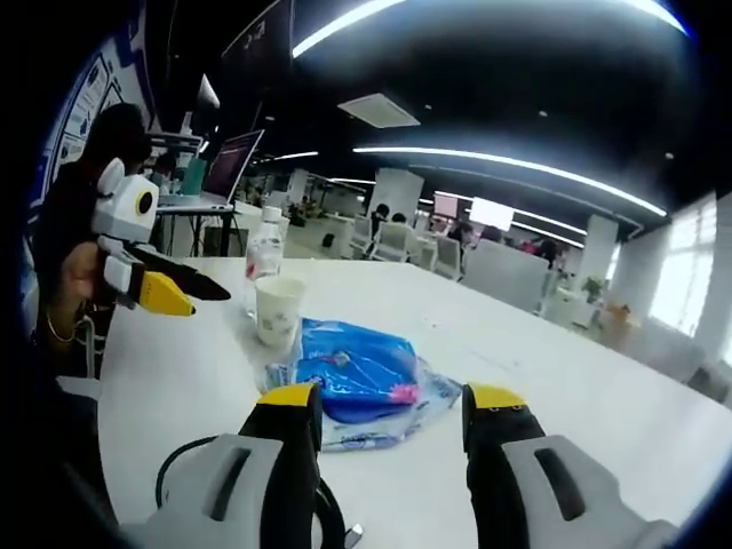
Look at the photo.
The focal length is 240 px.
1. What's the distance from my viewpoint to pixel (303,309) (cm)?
The camera is separated from pixel (303,309) by 44 centimetres.
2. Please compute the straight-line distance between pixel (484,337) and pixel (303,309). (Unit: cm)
The estimated distance from pixel (303,309) to pixel (484,337) is 40 centimetres.
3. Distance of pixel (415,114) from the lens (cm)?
The estimated depth of pixel (415,114) from the camera is 310 centimetres.
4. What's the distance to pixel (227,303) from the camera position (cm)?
In camera coordinates, pixel (227,303) has a depth of 36 centimetres.
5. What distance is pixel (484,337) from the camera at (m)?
Pixel (484,337) sits 0.52 metres from the camera.
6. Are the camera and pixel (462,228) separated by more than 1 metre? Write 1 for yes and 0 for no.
1
